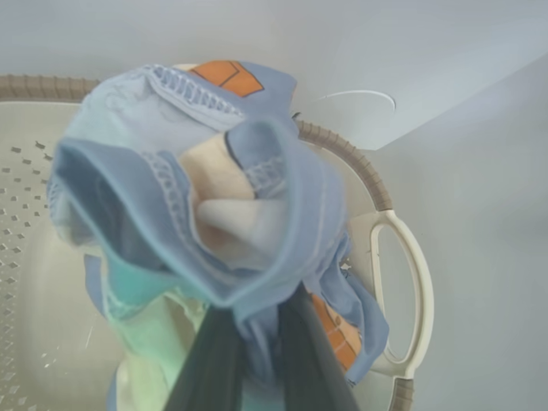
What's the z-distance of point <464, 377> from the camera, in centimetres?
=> 35.7 cm
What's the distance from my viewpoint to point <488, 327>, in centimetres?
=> 38.9 cm
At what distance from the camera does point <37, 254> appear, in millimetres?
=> 205 mm
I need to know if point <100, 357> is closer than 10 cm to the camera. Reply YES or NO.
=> NO
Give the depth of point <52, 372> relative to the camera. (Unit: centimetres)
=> 20.7 cm
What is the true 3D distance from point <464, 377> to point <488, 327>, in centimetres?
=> 8.2 cm
